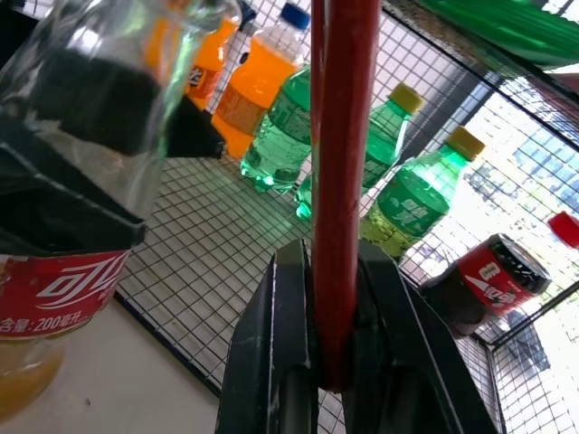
Q: What depth does the camera see the bottle label near 240,112 at in centimeters?
A: 37.3
Q: How long is the bottle label near 240,112 in centimeters?
A: 4.8
Q: What's the minimum gripper opening that fits around the bottle label near 240,112 in centimeters?
A: 3.3
